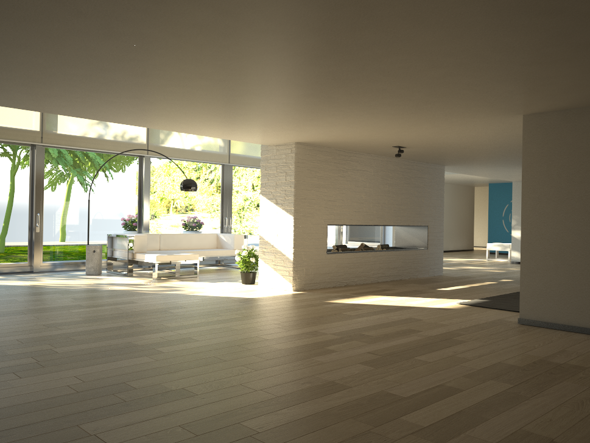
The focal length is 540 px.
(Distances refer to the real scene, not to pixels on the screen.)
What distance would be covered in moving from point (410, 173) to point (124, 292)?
4.87 metres

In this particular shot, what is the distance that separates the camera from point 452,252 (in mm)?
17251

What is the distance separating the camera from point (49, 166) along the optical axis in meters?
8.93

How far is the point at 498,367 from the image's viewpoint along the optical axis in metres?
3.49

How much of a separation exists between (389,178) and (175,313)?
4.48 meters

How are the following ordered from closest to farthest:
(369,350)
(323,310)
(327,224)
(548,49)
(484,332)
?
1. (548,49)
2. (369,350)
3. (484,332)
4. (323,310)
5. (327,224)

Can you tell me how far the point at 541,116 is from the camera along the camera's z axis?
4.91m

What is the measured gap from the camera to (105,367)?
335 centimetres

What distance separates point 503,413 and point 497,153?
5.81 metres

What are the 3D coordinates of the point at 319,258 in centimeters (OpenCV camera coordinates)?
(33, 50, 740)

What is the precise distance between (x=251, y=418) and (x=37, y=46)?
2.51 meters

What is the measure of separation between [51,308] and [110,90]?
7.87ft

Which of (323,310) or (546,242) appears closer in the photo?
(546,242)

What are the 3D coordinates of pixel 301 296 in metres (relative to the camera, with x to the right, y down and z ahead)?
(0.08, 0.92, 6.62)

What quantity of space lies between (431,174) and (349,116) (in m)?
4.46

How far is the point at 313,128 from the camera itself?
19.7 feet

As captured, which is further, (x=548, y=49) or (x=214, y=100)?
(x=214, y=100)

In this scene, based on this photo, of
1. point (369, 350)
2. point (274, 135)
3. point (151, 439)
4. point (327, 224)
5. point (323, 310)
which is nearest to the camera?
point (151, 439)

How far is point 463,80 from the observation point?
387 cm

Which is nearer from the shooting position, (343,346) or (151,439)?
(151,439)

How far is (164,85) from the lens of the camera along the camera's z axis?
4.16m

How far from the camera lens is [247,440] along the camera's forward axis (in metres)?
2.27

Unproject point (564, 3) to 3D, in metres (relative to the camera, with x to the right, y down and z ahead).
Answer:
(1.25, -1.01, 2.50)
